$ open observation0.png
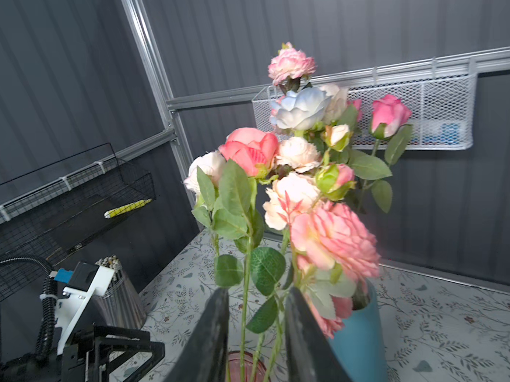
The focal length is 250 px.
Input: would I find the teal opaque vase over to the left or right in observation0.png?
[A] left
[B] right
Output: [B]
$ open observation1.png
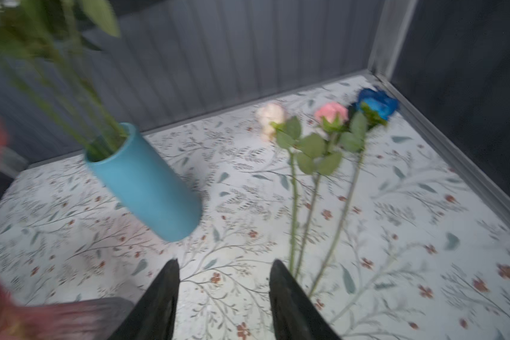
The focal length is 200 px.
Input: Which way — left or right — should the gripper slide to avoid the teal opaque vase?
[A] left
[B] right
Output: [B]
